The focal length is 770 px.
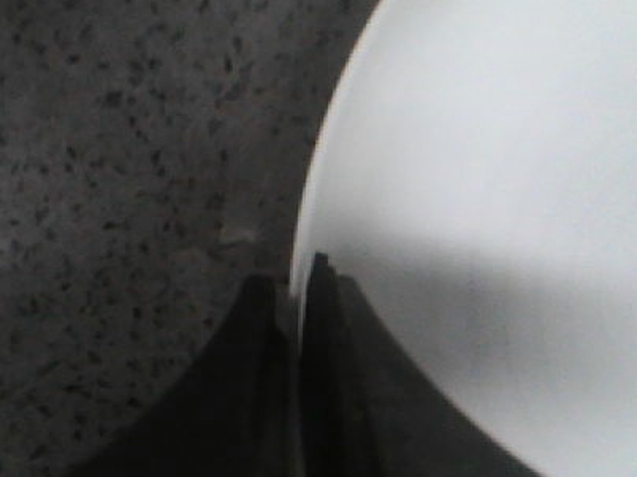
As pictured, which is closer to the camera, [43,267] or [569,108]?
[43,267]

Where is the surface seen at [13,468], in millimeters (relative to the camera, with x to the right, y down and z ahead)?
(-50, 38, 133)

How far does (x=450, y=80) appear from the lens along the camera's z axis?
0.15 m

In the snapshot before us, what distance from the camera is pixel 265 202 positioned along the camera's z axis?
14.1cm

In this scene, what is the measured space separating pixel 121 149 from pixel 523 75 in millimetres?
78

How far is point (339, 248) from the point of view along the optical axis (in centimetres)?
14.4

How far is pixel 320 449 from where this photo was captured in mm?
99

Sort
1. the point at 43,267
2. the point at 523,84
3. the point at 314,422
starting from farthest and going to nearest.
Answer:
1. the point at 523,84
2. the point at 43,267
3. the point at 314,422

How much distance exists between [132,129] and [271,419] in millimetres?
60

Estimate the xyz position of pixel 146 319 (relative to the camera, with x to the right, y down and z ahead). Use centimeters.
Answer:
(-3.0, 1.4, 13.7)

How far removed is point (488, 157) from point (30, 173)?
0.08 meters

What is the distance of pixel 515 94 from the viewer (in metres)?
0.15

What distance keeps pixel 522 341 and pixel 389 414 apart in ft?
0.27

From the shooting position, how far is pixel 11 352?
0.430 feet

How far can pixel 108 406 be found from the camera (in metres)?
0.14

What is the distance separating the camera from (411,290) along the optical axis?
5.90 inches

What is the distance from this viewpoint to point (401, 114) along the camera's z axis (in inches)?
5.72

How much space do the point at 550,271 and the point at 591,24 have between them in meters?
0.05

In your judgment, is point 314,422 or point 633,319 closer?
point 314,422

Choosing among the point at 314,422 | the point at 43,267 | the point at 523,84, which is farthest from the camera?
the point at 523,84

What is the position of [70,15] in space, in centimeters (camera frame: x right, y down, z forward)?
(-4.2, -3.8, 12.8)

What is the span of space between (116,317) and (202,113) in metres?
0.04

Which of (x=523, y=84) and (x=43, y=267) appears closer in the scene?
(x=43, y=267)
